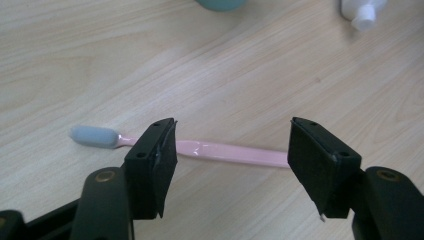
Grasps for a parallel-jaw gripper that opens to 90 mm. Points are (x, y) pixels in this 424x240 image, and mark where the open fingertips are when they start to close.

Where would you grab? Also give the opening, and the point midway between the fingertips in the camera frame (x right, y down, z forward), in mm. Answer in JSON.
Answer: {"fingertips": [[90, 162], [99, 111]], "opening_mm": 34, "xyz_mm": [-78, 11, 144]}

